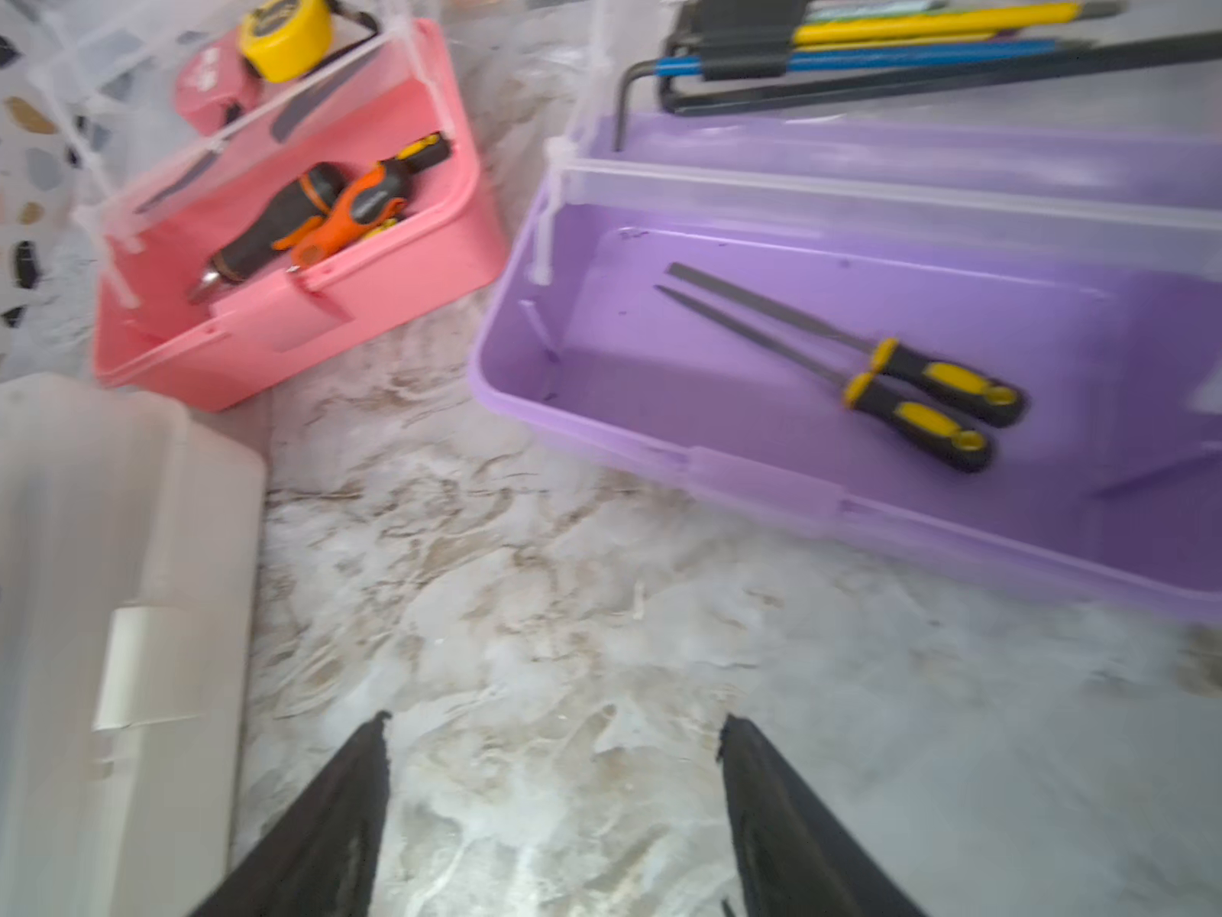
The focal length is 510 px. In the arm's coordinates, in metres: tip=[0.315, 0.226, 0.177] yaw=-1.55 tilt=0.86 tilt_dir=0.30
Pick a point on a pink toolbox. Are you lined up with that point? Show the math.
Pink toolbox: at (211, 351)
Going straight down, the gripper lands at: (664, 696)
Offset right in the image ~ -0.248 m
Offset up in the image ~ 0.173 m
Image right, in the arm's axes = (cos(yaw), sin(yaw)) = (cos(-1.55), sin(-1.55)) = (0.021, -1.000)
Image up, in the arm's axes = (-sin(yaw), cos(yaw)) = (1.000, 0.021)
Move = offset right * image right + offset up * image up = -0.248 * (0.021, -1.000) + 0.173 * (1.000, 0.021) = (0.168, 0.252) m
Target = tip + move = (0.315, 0.226) + (0.168, 0.252) = (0.483, 0.478) m
Distance to move = sqrt(0.168**2 + 0.252**2) = 0.303 m
Lined up (within 0.02 m)? 0.303 >= 0.02, so no
